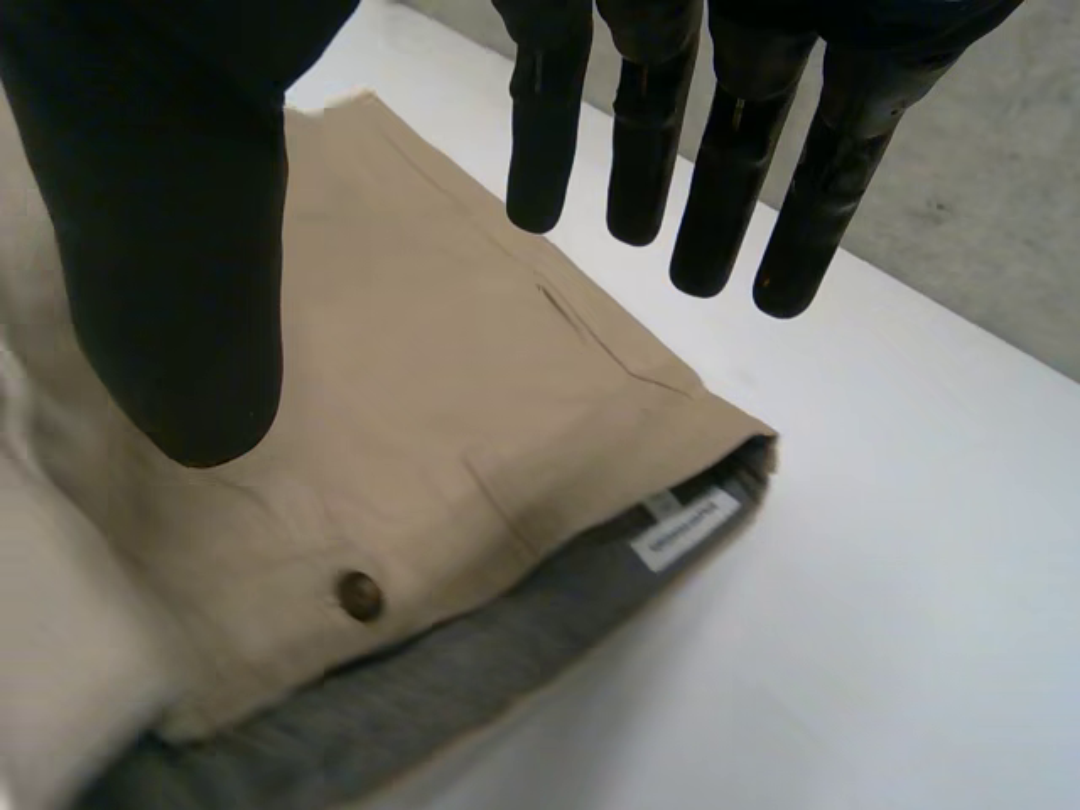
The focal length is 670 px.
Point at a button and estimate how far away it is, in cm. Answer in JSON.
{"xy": [360, 596], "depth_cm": 24.7}
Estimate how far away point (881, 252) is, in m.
0.676
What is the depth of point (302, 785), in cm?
19.7
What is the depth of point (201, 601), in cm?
23.1
